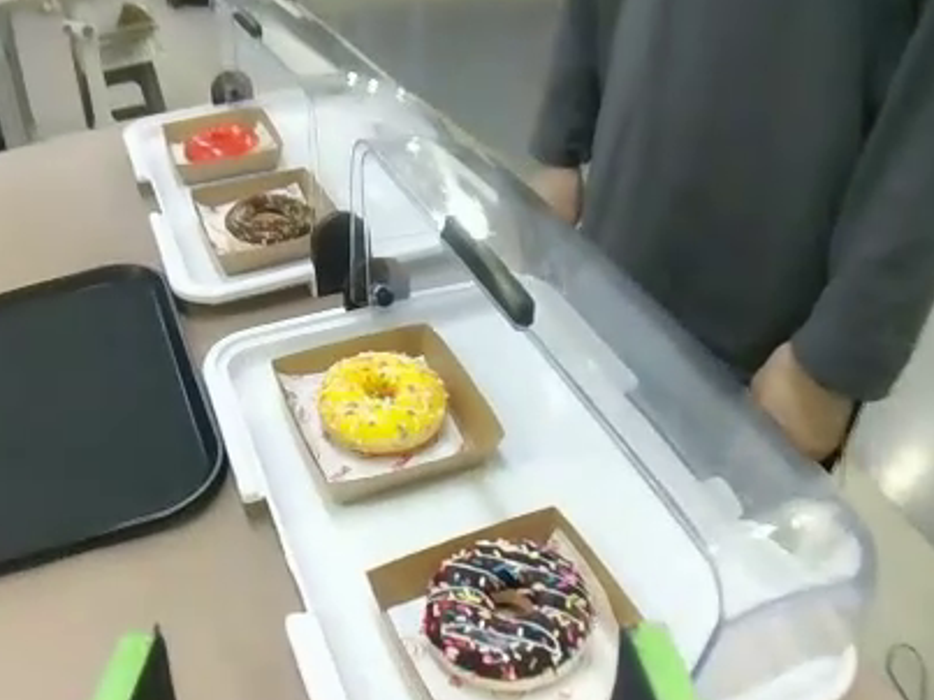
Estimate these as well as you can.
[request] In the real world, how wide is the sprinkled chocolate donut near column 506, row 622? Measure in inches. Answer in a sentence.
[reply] The true width of the sprinkled chocolate donut near column 506, row 622 is 3.6 inches.
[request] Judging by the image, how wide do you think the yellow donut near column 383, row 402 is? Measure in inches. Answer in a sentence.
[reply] A grasp on the yellow donut near column 383, row 402 requires a jaw opening of about 3.5 inches.
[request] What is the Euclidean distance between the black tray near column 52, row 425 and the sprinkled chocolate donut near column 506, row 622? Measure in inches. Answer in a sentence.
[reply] As the crow flies, the black tray near column 52, row 425 to the sprinkled chocolate donut near column 506, row 622 is 15.3 inches.
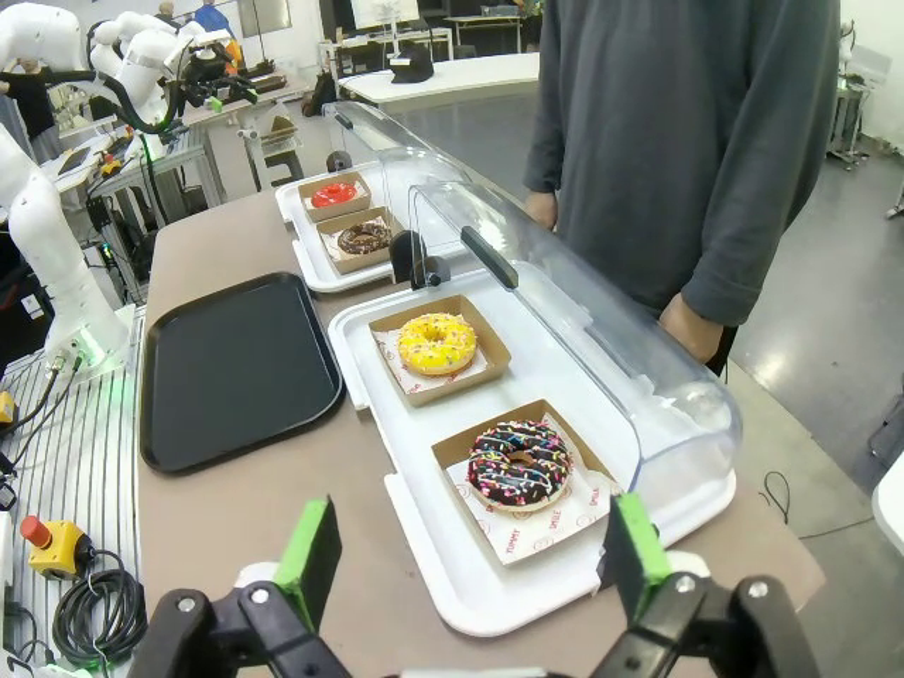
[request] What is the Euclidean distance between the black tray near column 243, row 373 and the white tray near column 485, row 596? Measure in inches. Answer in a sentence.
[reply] As the crow flies, the black tray near column 243, row 373 to the white tray near column 485, row 596 is 16.5 inches.
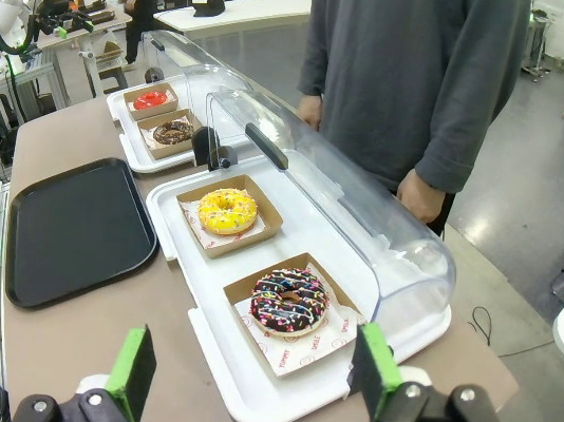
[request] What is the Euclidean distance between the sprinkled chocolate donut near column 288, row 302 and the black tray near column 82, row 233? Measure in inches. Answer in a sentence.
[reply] As the crow flies, the sprinkled chocolate donut near column 288, row 302 to the black tray near column 82, row 233 is 15.1 inches.
